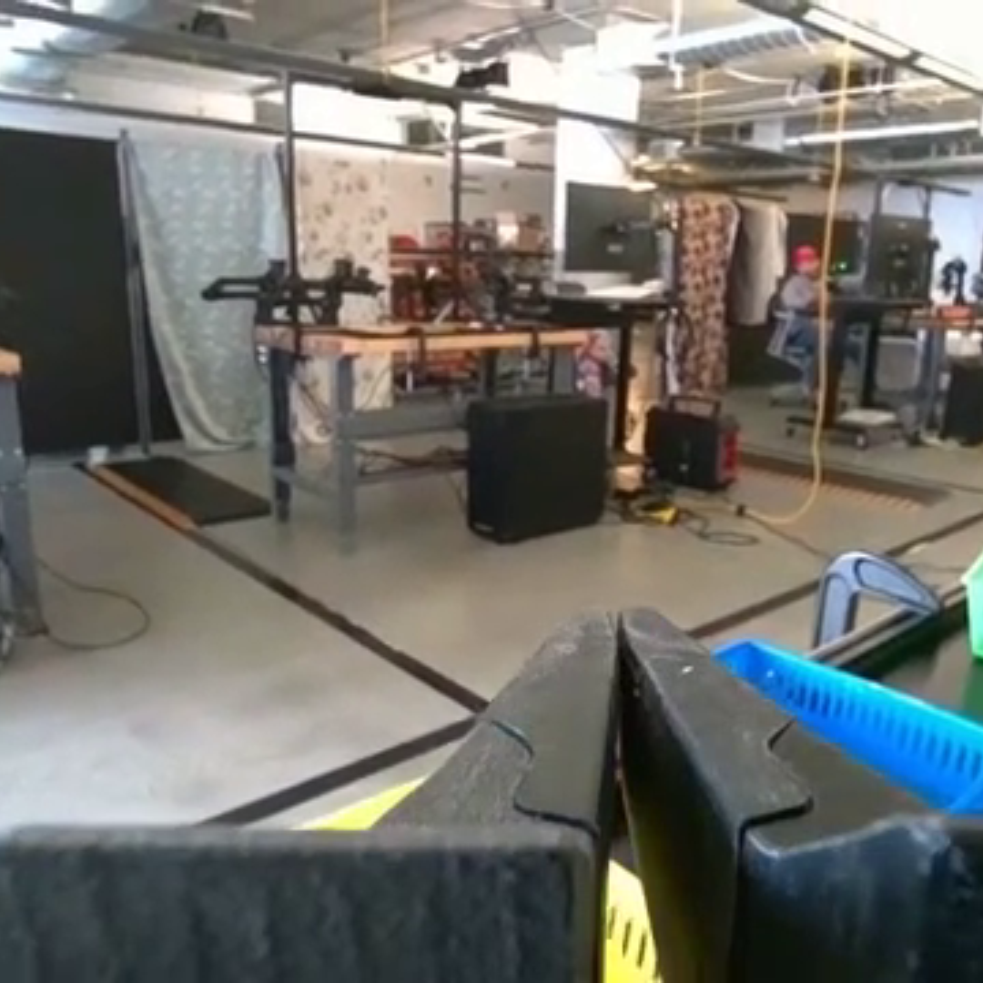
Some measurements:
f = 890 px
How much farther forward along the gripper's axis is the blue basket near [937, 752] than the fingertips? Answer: 10.2 inches
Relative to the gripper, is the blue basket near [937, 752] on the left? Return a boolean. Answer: False
